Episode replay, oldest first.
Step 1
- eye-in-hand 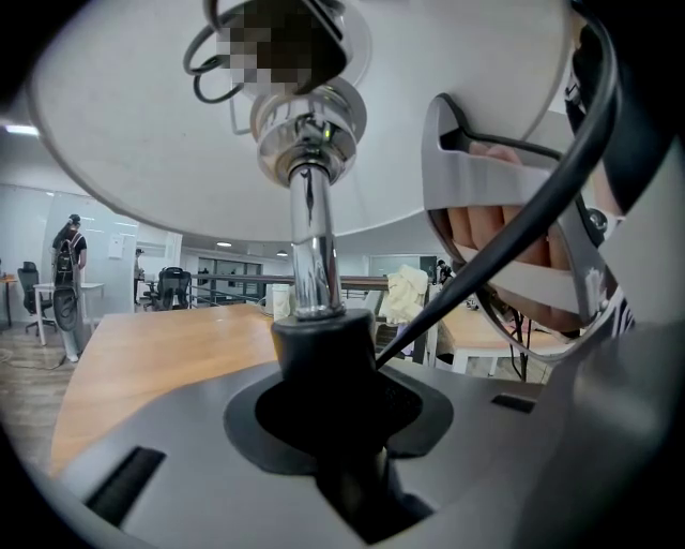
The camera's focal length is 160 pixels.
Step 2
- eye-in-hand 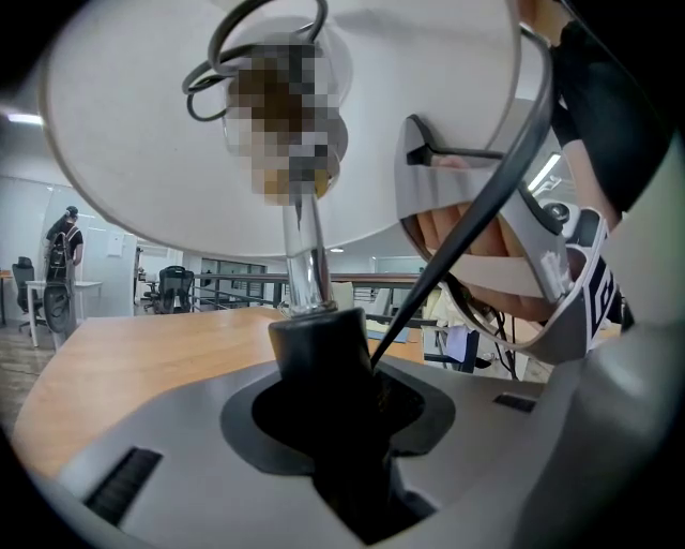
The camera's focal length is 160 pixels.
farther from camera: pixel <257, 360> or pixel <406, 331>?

Pixel <406, 331>

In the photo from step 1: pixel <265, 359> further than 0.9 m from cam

No

